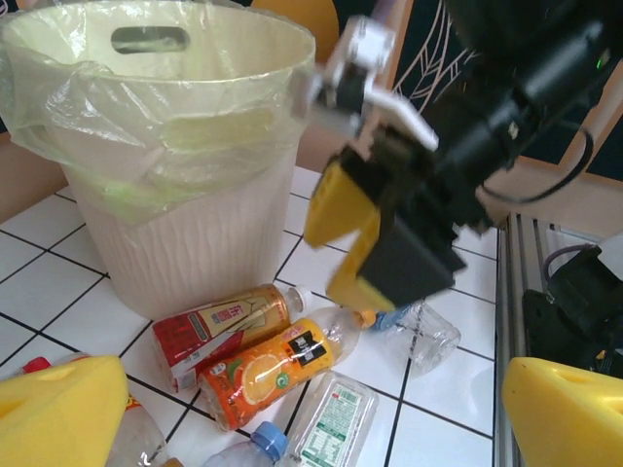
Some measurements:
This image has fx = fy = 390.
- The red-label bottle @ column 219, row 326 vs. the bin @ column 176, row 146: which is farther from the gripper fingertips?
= red-label bottle
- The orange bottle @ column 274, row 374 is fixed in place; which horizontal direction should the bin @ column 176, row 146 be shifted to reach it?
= right
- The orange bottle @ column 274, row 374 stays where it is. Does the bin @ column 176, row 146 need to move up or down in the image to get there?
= down
